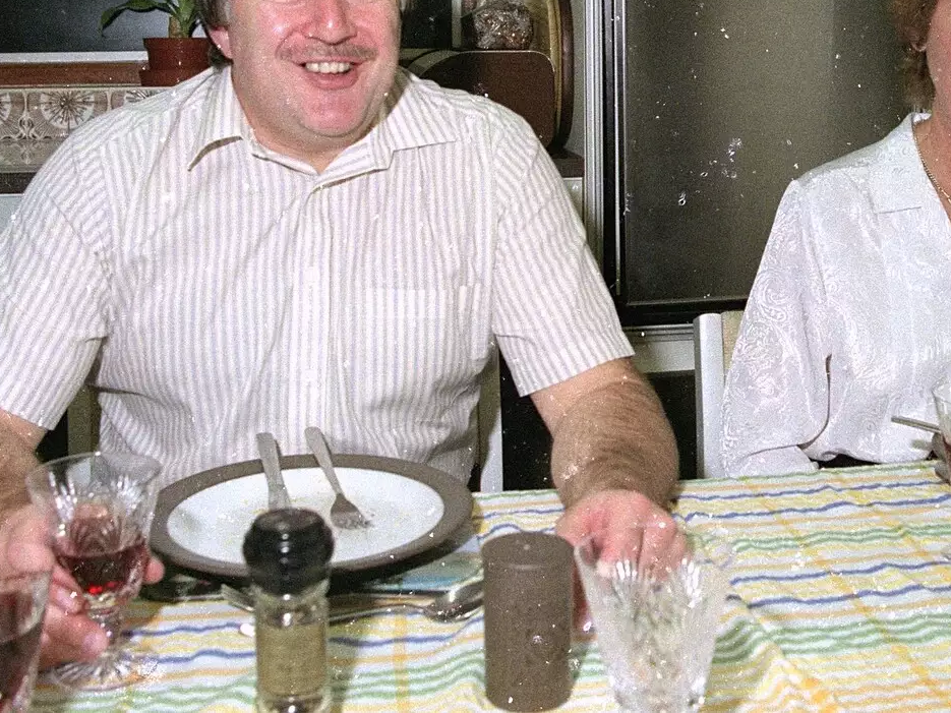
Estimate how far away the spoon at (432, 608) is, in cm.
99.9
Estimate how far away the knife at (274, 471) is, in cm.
114.3
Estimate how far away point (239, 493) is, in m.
1.11
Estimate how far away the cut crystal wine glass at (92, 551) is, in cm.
93.8
